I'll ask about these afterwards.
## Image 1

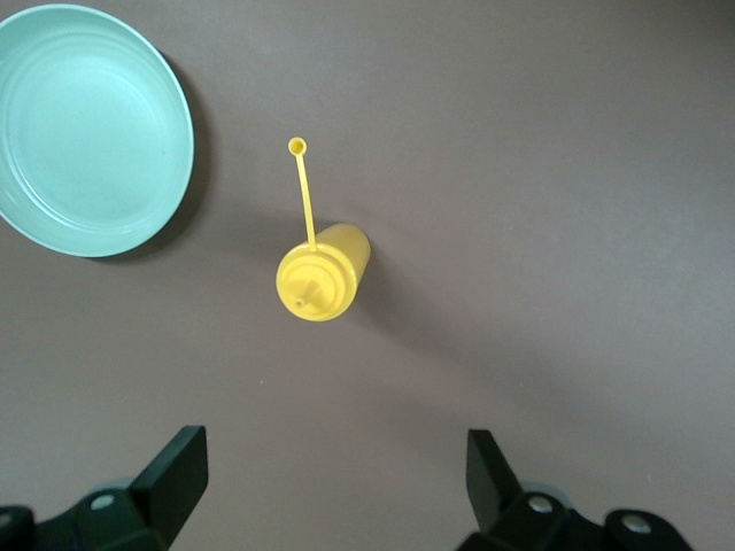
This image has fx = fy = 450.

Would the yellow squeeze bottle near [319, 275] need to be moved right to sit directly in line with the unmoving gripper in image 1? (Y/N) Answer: Y
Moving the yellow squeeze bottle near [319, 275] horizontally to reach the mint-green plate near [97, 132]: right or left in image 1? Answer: left
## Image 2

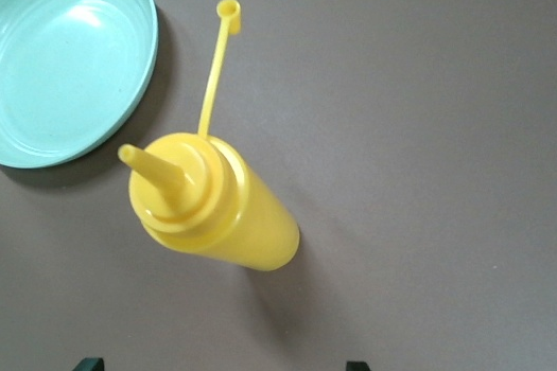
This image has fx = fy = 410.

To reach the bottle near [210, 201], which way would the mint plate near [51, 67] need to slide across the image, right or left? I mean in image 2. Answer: right
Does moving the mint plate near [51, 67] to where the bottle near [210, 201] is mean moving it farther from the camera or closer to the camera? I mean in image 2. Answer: closer
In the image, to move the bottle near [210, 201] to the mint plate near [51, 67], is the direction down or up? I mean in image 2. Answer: up
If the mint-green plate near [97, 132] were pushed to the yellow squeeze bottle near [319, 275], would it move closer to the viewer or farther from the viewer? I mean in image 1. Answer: closer
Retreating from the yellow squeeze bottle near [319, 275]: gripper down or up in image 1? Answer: down
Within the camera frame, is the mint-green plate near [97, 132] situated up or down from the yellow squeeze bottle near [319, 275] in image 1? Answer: up
